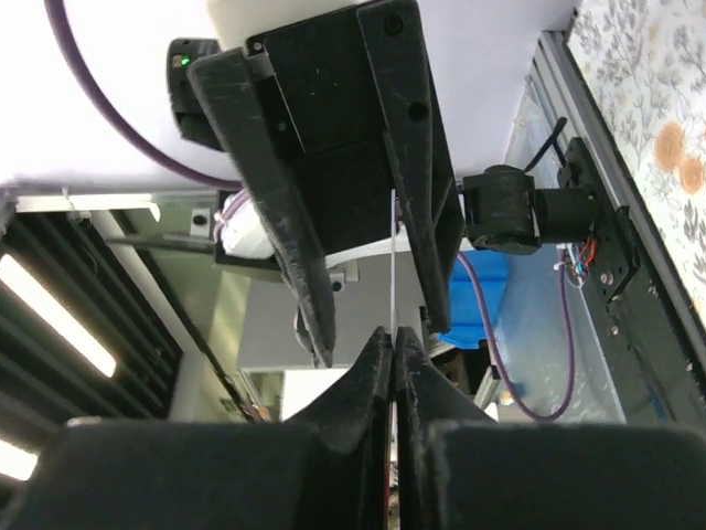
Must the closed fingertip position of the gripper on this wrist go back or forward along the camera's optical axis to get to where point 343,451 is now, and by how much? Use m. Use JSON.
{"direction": "back", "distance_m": 0.104}

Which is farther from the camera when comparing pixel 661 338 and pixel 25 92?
pixel 25 92

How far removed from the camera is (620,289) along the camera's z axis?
0.457 m

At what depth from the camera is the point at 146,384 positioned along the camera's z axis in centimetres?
360.7

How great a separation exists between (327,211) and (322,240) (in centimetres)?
1.4

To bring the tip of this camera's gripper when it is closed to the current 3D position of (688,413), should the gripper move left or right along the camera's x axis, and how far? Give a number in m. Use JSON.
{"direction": "right", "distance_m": 0.260}

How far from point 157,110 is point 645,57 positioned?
674mm

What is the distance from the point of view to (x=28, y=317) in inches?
95.42

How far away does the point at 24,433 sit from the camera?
7.658 ft

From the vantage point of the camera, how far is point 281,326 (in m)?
2.504

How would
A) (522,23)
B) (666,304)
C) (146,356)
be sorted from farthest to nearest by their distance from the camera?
1. (146,356)
2. (522,23)
3. (666,304)

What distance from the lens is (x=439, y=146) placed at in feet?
0.679

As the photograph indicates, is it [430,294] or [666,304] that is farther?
[666,304]

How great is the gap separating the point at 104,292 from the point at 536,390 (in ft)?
9.861

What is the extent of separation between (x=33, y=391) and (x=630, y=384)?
2716 mm

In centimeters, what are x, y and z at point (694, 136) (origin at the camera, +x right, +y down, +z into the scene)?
(26.7, -10.1, 34.8)

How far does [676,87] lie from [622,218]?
12.6 cm

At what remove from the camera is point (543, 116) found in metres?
0.655

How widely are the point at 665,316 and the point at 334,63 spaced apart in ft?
1.192

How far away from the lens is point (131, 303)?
3552mm

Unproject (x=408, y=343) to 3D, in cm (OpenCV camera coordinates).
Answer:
(1.5, 2.0, 12.2)

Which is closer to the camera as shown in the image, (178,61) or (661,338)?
(178,61)

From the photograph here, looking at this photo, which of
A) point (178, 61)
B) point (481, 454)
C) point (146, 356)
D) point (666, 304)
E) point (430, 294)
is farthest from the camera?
point (146, 356)

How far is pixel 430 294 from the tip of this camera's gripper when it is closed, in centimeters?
2.5

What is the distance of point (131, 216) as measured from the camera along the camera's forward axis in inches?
132.58

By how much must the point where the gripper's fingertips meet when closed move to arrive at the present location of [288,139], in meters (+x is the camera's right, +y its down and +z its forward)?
(-0.040, -0.072, 0.055)

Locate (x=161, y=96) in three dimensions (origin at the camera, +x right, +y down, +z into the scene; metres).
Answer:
(-0.287, -0.254, 0.750)
